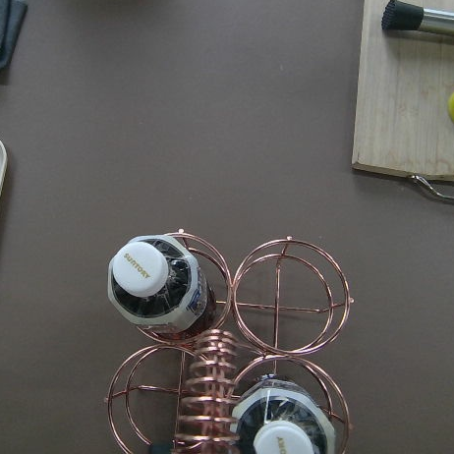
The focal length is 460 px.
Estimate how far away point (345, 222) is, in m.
0.483
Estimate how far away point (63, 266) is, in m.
0.476
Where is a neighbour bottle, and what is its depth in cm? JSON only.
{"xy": [174, 302], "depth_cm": 29.1}
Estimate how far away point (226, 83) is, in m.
0.525
